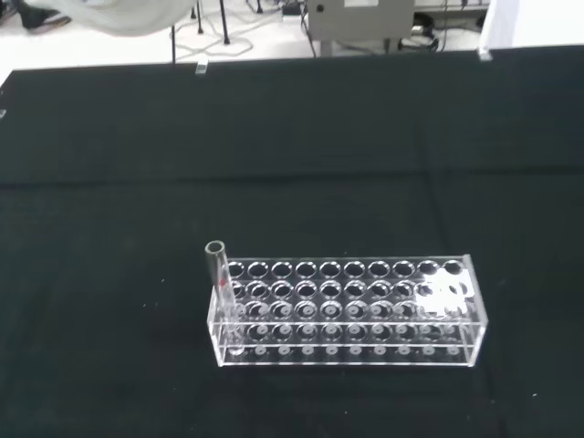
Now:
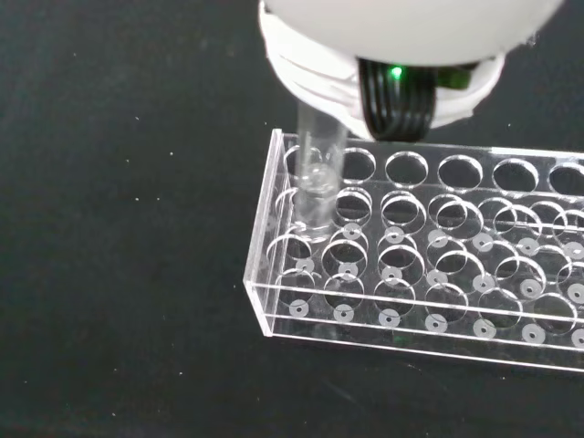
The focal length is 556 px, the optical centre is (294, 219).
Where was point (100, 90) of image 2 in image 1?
[118, 249]
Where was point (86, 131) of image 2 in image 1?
[111, 272]
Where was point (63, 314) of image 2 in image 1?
[105, 367]
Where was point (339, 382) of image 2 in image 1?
[259, 384]
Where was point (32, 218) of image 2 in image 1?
[83, 320]
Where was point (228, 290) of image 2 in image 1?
[197, 346]
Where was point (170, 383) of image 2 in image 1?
[168, 394]
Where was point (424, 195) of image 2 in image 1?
[291, 280]
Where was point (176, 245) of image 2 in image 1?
[167, 326]
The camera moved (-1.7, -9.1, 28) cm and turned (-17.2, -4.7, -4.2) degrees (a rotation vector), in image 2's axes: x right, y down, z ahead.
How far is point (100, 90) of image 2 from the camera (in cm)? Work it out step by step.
Same point in image 1: (118, 249)
Lens distortion: small
With the camera's turn undone = (118, 249) rotated by (17.2, 4.7, 4.2) degrees = (167, 69)
Parallax in x = 167 - 100 = 67 px
Pixels from centre = 167 - 294 = -127 px
Depth = (focal length * move right - pixels from centre * move ahead) / parallax = (556 * (-1.7) - (-127) * 28) / 67 = (-945.2 - (-3556)) / 67 = 2610.8 / 67 = 39.0 cm
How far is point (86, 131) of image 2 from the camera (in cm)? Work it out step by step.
Same point in image 1: (111, 272)
Lens distortion: small
With the camera's turn undone = (111, 272) rotated by (17.2, 4.7, 4.2) degrees = (160, 92)
Parallax in x = 160 - 86 = 74 px
Pixels from centre = 160 - 294 = -134 px
Depth = (focal length * move right - pixels from centre * move ahead) / parallax = (556 * (-1.7) - (-134) * 28) / 74 = (-945.2 - (-3752)) / 74 = 2806.8 / 74 = 37.9 cm
